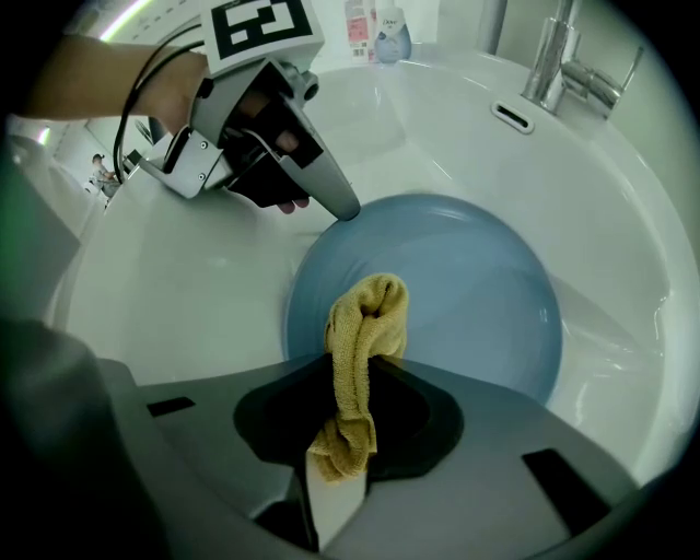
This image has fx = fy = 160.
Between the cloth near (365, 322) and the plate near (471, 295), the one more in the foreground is the cloth.
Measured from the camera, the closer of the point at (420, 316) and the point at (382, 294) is the point at (382, 294).
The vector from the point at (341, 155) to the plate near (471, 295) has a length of 0.27 m.
